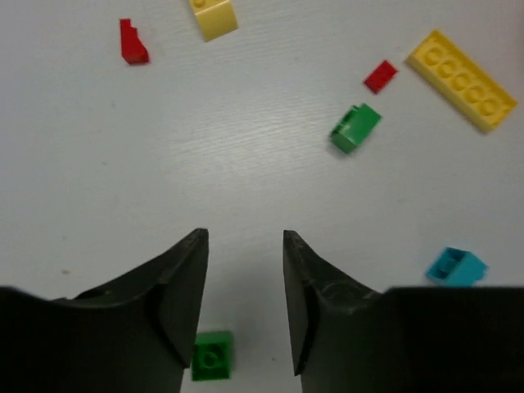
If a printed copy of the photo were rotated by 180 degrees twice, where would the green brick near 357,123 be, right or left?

right

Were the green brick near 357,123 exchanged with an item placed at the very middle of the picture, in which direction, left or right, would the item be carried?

right

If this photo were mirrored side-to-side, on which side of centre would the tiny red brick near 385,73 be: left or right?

left

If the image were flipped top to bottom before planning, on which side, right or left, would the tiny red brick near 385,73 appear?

right

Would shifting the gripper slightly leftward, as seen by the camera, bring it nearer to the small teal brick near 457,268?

no

